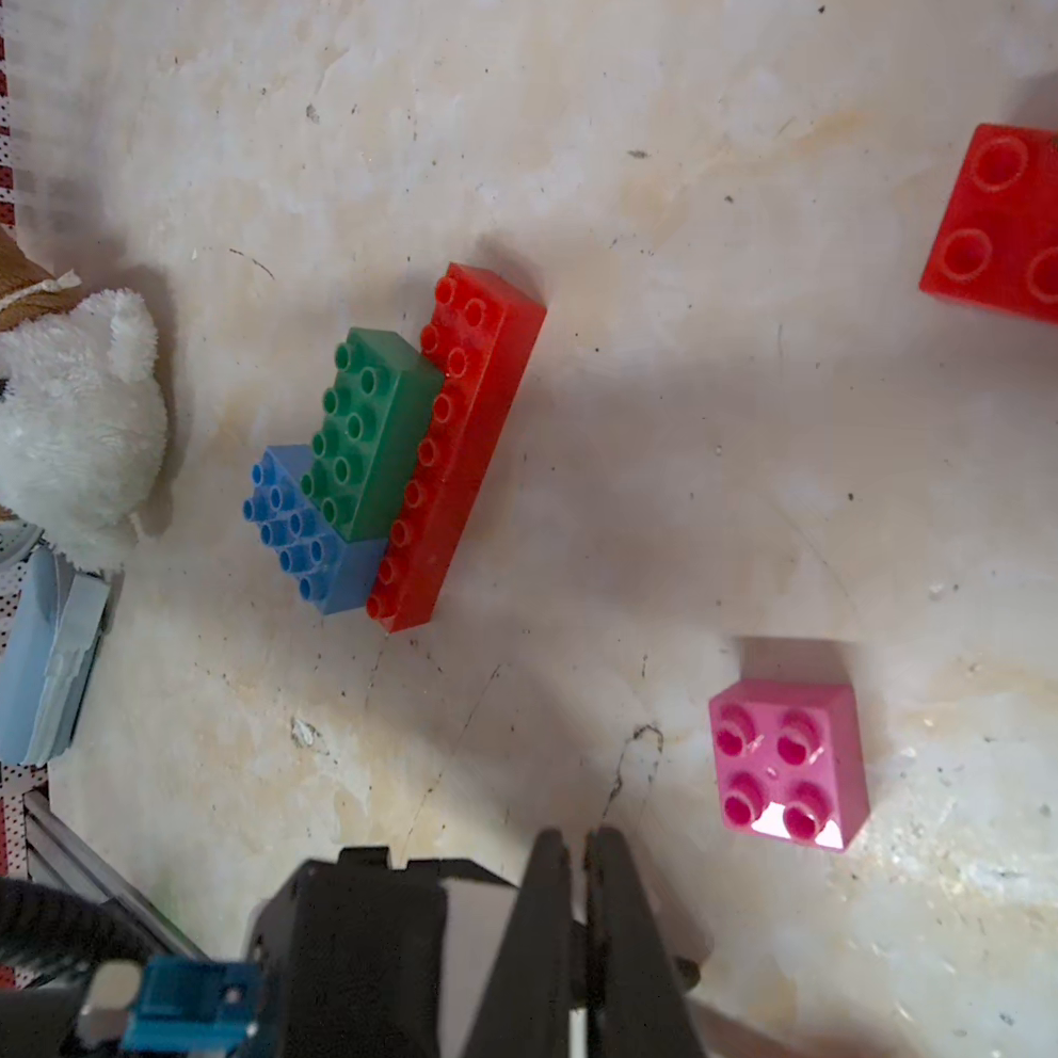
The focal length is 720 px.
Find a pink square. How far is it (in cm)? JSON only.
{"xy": [789, 753], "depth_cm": 17.4}
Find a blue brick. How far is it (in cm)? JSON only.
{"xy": [334, 566], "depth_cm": 26.1}
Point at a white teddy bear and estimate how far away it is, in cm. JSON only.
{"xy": [29, 362], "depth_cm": 38.5}
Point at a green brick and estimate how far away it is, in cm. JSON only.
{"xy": [384, 388], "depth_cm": 23.5}
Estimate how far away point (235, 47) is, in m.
0.362
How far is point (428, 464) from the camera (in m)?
0.248
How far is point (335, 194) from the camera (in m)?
0.314
